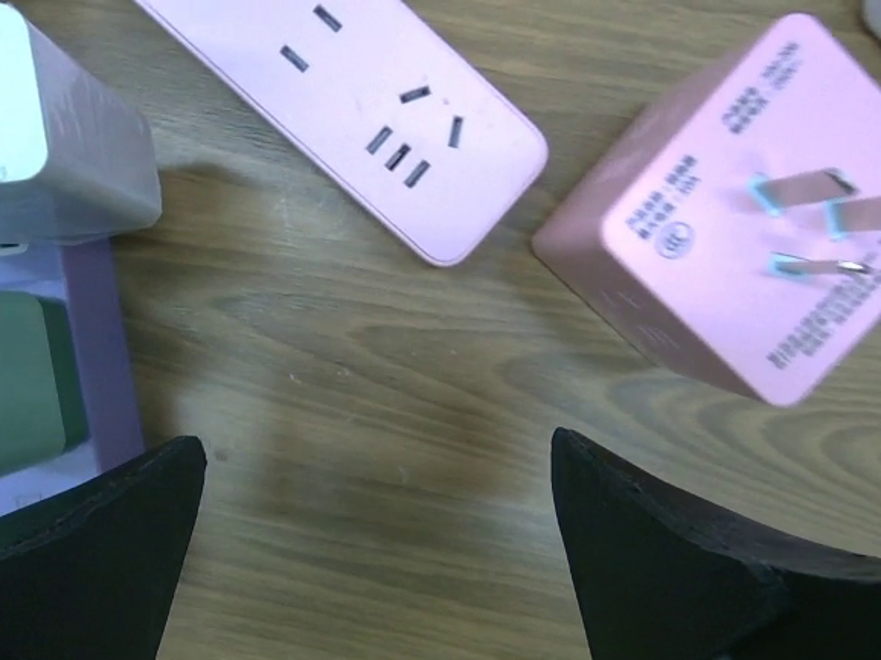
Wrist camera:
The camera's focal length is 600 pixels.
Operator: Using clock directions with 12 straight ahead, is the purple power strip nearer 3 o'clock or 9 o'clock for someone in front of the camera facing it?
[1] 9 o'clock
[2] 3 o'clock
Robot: 2
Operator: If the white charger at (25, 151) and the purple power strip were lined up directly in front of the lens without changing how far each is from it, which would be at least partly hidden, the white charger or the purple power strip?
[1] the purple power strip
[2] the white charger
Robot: 1
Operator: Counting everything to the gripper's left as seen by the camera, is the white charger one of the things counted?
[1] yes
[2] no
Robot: 1
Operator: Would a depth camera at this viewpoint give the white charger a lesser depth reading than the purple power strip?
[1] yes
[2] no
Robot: 1
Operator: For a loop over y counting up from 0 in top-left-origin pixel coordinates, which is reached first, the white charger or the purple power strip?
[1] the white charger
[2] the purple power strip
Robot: 1
